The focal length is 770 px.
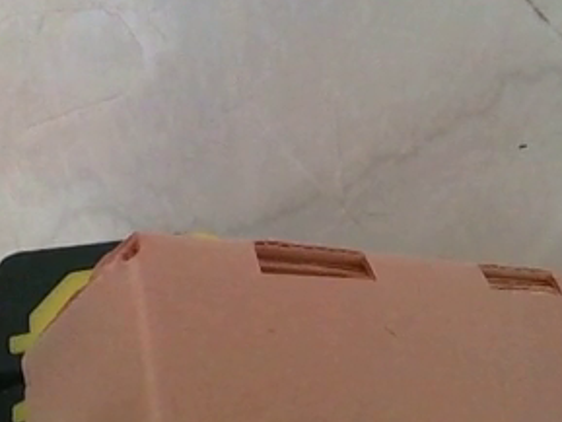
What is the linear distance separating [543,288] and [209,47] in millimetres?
149

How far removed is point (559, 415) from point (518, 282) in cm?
2.3

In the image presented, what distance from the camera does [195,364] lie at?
8.8cm

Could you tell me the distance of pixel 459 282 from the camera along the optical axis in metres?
0.12

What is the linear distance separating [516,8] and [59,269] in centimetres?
10.9

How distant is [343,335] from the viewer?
10.4cm

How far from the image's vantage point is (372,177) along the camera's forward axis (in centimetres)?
19.8

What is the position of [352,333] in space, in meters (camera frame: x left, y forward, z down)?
(-0.010, 0.106, 0.017)

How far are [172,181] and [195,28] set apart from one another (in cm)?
5.4

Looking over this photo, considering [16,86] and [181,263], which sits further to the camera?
[16,86]

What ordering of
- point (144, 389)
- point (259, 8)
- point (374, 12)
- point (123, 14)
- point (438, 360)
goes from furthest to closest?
point (123, 14), point (259, 8), point (374, 12), point (438, 360), point (144, 389)

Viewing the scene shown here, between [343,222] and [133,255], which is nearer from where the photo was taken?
[133,255]

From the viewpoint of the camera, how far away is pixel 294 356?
9.7cm

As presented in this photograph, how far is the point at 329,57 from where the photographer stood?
208 millimetres

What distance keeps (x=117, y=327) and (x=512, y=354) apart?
0.06 meters

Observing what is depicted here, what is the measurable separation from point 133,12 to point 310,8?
10.2cm

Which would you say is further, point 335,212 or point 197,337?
point 335,212

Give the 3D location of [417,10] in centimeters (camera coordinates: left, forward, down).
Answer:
(-3.2, 18.6, -4.8)

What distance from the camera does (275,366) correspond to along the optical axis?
95mm

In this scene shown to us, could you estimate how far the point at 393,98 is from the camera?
7.55 inches

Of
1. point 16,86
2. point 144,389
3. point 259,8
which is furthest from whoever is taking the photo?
point 16,86

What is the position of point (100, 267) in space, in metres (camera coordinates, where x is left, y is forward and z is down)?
(0.024, 0.099, 0.007)

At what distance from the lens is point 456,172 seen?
0.18 meters
